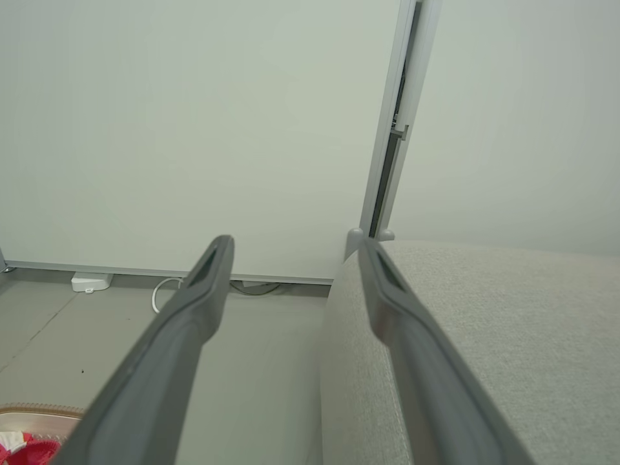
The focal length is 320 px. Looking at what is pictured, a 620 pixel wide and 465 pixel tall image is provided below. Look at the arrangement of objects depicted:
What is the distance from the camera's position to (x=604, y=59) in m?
0.64

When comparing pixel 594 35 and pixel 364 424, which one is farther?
pixel 594 35

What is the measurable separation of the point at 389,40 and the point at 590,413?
2.116 feet

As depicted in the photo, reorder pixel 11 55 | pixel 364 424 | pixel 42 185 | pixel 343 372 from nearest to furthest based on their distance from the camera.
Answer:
pixel 364 424
pixel 343 372
pixel 11 55
pixel 42 185

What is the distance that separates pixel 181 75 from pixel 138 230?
1.285 ft

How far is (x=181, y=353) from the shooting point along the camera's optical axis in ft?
0.23

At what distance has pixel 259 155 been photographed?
70.6 centimetres

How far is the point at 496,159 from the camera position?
2.416ft

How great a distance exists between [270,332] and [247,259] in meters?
0.20

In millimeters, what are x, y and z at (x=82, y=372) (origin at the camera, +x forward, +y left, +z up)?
(616, 468, -290)

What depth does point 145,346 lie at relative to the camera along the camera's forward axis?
6.6cm

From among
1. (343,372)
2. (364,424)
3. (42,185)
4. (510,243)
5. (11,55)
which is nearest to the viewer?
(364,424)

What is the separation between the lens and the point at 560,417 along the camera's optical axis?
0.788ft

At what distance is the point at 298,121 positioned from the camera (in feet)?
2.22

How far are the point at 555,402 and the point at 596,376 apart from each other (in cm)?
6.1

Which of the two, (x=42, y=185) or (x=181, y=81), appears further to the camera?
(x=42, y=185)

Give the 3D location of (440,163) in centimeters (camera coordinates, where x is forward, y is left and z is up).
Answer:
(73.6, -30.2, 16.1)

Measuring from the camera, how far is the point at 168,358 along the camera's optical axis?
65mm

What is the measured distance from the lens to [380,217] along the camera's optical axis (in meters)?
0.80

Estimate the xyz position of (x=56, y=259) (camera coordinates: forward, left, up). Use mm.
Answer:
(799, 679, -74)

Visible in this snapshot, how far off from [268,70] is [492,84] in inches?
18.42

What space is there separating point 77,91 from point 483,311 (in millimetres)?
824
